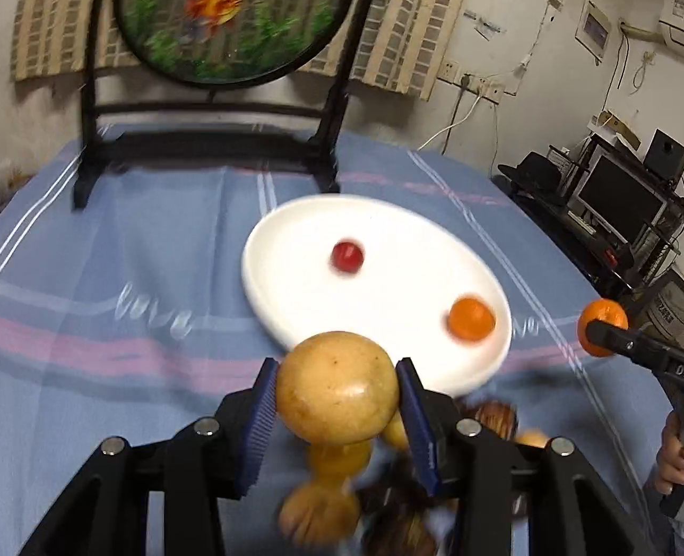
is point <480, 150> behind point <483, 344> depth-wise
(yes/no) Yes
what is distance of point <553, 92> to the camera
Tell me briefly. Estimated at 109.7 cm.
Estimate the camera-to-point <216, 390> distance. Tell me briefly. Close to 19.6 cm.
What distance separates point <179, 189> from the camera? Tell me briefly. It's about 35.8 cm away.
